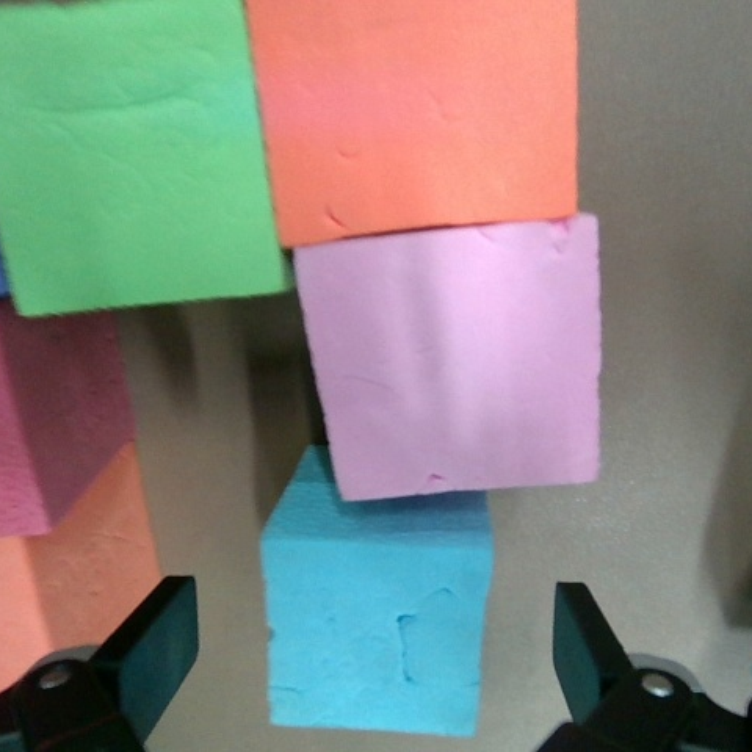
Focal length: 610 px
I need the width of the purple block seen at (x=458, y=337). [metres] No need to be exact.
I'd estimate 0.06 metres.
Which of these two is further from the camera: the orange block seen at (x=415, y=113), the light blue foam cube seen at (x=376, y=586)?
The light blue foam cube, it's more distant.
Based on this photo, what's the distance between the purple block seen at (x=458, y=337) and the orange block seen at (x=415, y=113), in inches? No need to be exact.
The distance is about 2 inches.
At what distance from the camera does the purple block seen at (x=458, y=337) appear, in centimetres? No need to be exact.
The purple block seen at (x=458, y=337) sits about 13 centimetres away.
